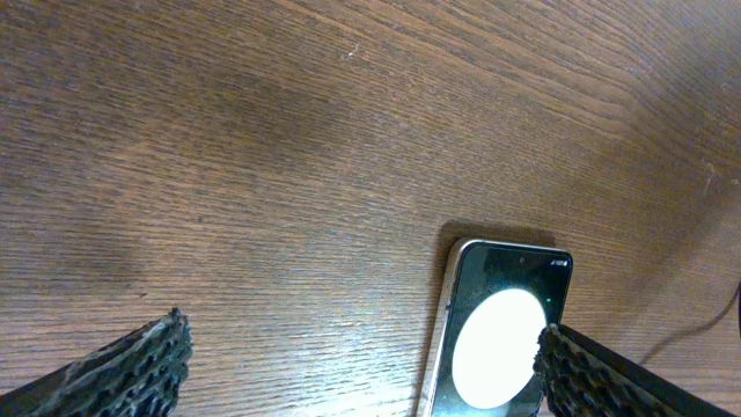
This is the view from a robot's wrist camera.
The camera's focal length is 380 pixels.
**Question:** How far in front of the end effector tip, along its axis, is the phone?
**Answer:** It's 0.063 metres.

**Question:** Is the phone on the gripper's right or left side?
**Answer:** Looks like right.

